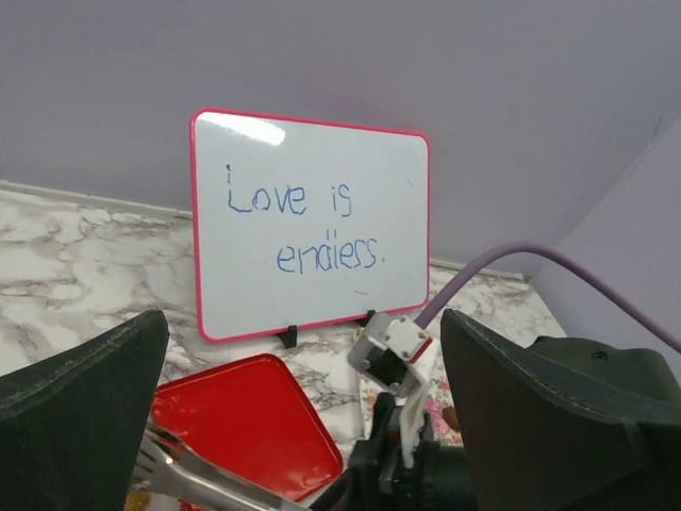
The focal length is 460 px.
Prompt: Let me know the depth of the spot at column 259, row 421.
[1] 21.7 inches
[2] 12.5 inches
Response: [1]

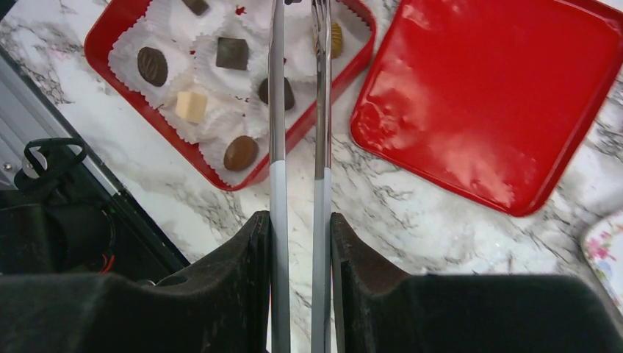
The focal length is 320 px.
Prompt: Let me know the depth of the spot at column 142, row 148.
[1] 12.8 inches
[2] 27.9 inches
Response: [1]

